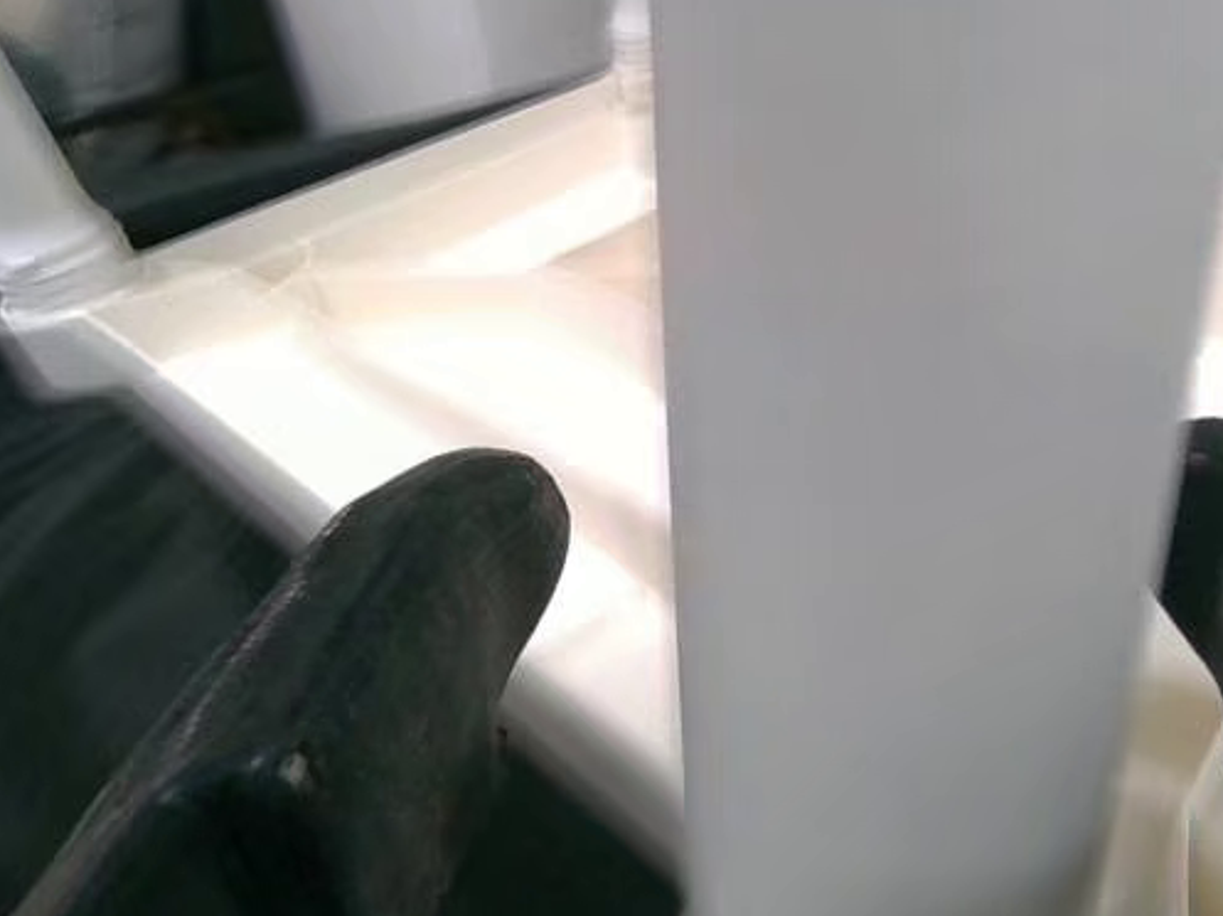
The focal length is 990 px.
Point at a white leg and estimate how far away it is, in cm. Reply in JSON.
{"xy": [1005, 385], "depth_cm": 5.8}
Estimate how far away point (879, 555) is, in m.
0.06
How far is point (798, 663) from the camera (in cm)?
6.5
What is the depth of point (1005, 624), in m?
0.07
